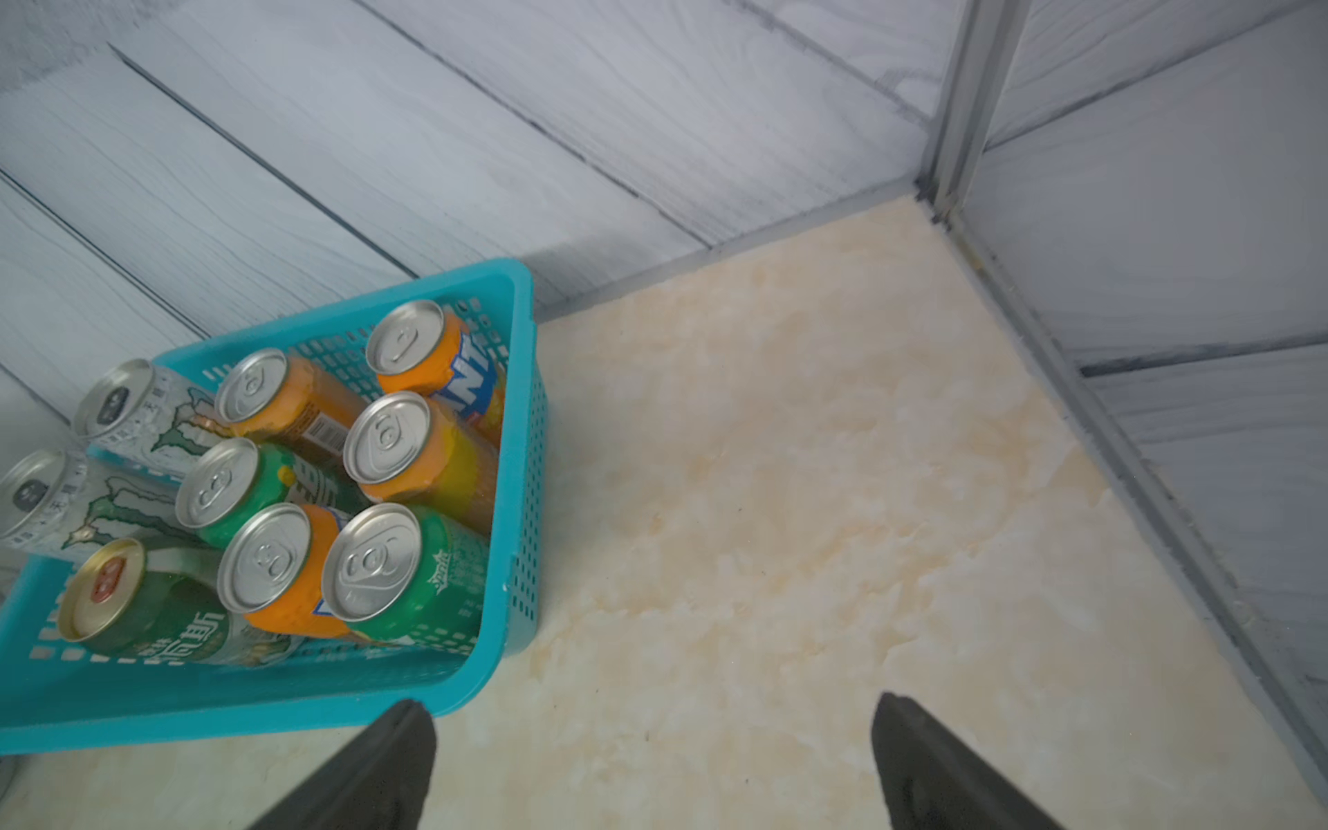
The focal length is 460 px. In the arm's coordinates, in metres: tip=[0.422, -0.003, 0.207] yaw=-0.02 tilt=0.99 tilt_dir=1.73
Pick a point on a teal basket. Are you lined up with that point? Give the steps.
Teal basket: at (524, 467)
Where the gripper would land if it went straight down: (745, 710)
Gap right in the picture ~ -0.102 m
Gap up in the picture ~ 0.106 m
Picture right, in the arm's axes = (cos(yaw), sin(yaw)) = (cos(-0.02), sin(-0.02)) = (1.000, -0.020)
Picture up, in the arm's axes = (-sin(yaw), cos(yaw)) = (0.020, 1.000)
Move = gap right * picture right + gap up * picture up = -0.102 * (1.000, -0.020) + 0.106 * (0.020, 1.000) = (-0.100, 0.108) m
Goal = tip + move = (0.422, -0.003) + (-0.100, 0.108) = (0.322, 0.105) m
Distance to move = sqrt((-0.100)**2 + 0.108**2) = 0.147 m
Lined up (within 0.02 m)? 0.147 >= 0.02, so no
